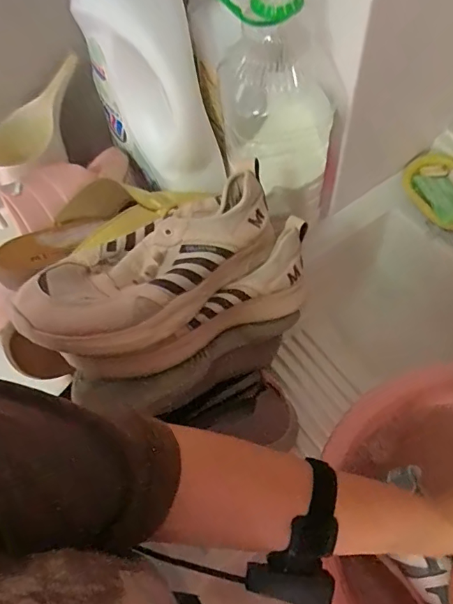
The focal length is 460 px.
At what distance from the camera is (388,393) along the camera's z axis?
508 millimetres

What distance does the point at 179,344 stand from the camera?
0.434m

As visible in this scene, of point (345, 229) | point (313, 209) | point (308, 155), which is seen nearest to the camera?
point (308, 155)

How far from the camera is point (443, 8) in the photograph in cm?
53.7

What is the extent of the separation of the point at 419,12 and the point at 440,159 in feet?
0.698

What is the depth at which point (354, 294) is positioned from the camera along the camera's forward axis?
2.148 ft

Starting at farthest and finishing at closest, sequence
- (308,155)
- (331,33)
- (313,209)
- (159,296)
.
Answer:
(313,209) → (308,155) → (331,33) → (159,296)

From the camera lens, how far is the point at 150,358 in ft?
1.361

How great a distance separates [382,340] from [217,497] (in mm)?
412

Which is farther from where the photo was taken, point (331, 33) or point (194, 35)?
point (194, 35)

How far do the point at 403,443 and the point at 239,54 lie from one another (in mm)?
464

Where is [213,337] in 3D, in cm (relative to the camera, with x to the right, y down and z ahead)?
(-1.2, 3.8, 46.6)

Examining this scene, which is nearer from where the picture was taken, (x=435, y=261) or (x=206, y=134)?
(x=206, y=134)

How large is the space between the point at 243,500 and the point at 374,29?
0.494m

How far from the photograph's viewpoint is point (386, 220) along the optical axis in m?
0.666

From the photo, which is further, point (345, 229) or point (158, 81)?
point (345, 229)

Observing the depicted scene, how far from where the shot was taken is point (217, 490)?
31.6 centimetres

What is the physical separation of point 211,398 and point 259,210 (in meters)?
0.203

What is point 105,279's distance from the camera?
0.416 meters

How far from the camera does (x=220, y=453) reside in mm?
329

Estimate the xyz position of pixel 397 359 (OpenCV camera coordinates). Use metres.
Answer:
(0.247, 0.085, 0.637)

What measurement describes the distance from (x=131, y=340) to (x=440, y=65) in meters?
0.521

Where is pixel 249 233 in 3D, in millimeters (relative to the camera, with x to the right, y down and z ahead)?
(25, -64, 466)
